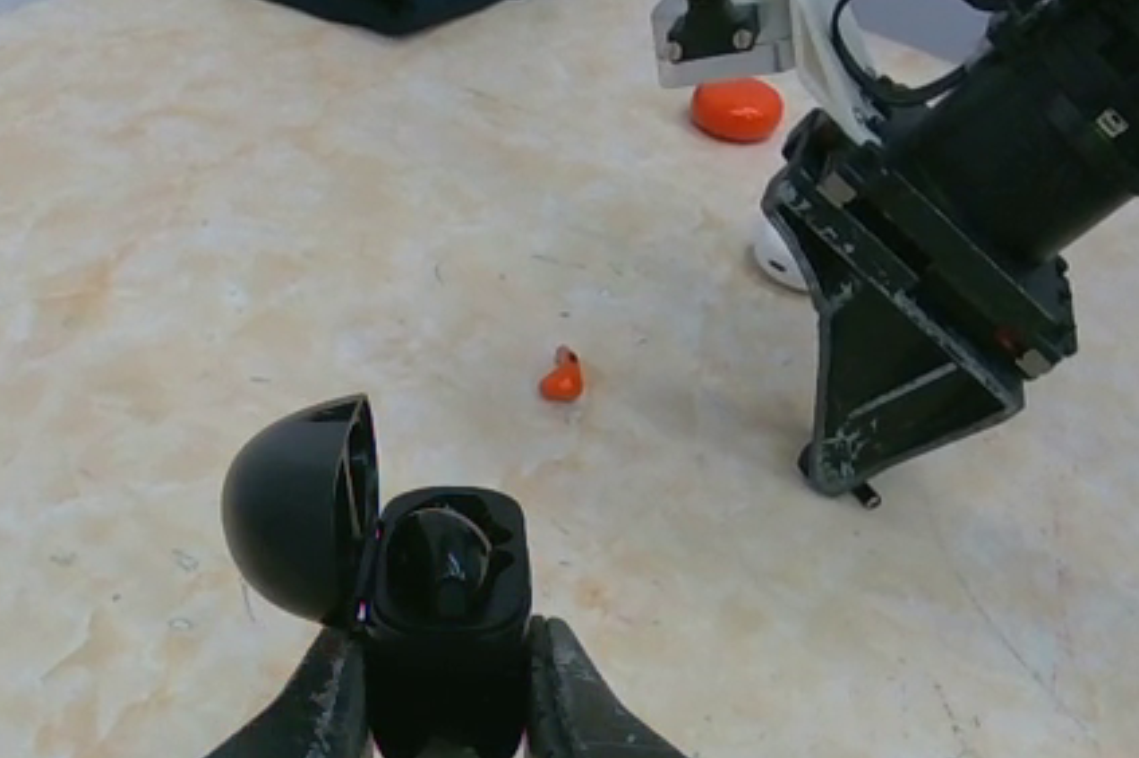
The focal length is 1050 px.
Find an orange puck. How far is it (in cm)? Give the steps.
Position in the image: (737, 111)
Edges: (691, 110), (783, 110)
Size in pixels = 783 − 691 = 92 px
True size ≈ 4.8 cm
Distance = focal length × true size ÷ size in pixels = 1050 × 4.8 ÷ 92 = 54.8 cm
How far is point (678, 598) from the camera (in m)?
0.344
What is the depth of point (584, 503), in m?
0.369
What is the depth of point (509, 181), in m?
0.515
